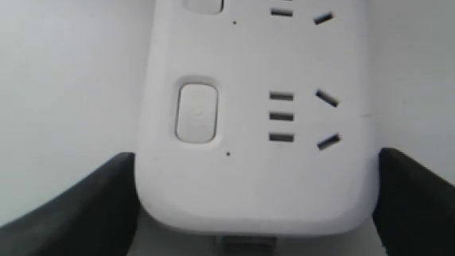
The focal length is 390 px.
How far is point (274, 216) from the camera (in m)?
0.11
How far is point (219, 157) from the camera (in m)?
0.11
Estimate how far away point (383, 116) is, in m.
0.15
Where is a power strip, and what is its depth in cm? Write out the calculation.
Position in the image: (257, 147)
Edge pixels: (146, 76), (368, 76)
Apparent span = 368 - 146 = 222 px
Physical span ≈ 7.0 cm
Depth = focal length * physical span / apparent span = 390 * 7.0 / 222 = 12.3 cm
